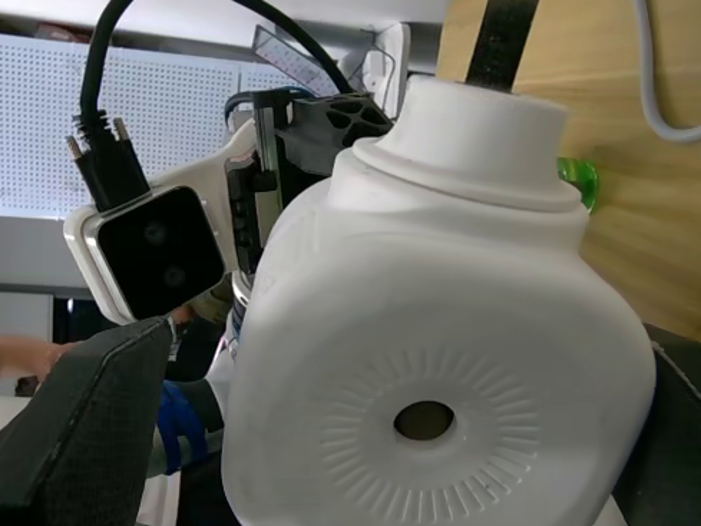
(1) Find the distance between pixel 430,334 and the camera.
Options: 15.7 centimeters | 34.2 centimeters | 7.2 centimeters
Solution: 7.2 centimeters
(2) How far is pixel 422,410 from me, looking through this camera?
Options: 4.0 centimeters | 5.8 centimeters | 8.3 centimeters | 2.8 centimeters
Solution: 8.3 centimeters
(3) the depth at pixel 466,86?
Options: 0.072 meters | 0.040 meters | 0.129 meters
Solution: 0.072 meters
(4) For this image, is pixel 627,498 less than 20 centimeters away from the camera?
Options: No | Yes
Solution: Yes
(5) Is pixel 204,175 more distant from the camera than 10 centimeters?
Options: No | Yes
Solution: Yes
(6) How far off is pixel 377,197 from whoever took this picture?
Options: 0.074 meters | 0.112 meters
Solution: 0.074 meters
